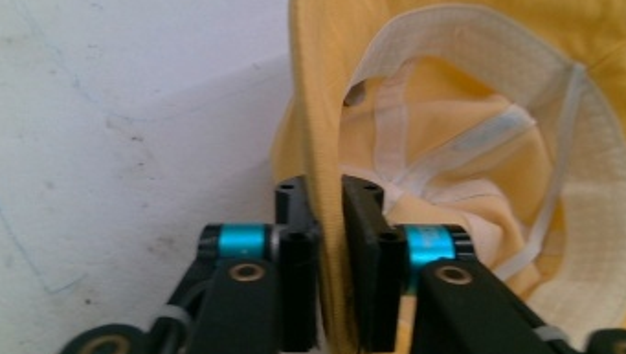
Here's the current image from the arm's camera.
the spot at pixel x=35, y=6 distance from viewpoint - 8.1 inches
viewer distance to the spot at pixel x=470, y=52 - 8.0 inches
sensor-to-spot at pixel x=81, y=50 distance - 7.8 inches
